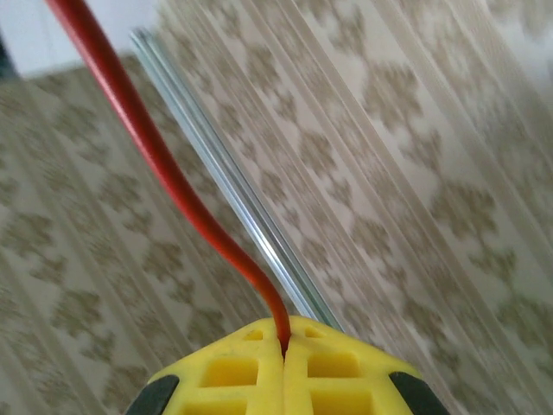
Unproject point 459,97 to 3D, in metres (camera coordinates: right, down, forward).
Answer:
(0.153, -0.094, 0.285)

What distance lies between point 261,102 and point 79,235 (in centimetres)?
34.5

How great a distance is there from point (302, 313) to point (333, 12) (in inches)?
19.57

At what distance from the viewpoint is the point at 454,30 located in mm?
264

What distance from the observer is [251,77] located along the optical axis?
478 millimetres

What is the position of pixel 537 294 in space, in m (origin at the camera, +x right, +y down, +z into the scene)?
(0.245, 0.083, 0.317)

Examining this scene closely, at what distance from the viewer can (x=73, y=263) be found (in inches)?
19.82

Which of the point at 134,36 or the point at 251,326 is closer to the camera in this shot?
the point at 251,326

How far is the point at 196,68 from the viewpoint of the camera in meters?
0.573

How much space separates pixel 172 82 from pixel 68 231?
0.312 metres

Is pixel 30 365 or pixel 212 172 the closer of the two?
pixel 30 365

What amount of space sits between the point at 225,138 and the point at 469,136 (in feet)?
1.382

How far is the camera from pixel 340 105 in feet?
1.263

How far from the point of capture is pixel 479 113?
279 mm

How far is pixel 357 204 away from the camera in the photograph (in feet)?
1.456

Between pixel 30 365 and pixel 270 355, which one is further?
pixel 30 365

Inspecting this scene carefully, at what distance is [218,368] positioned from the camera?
0.071 m
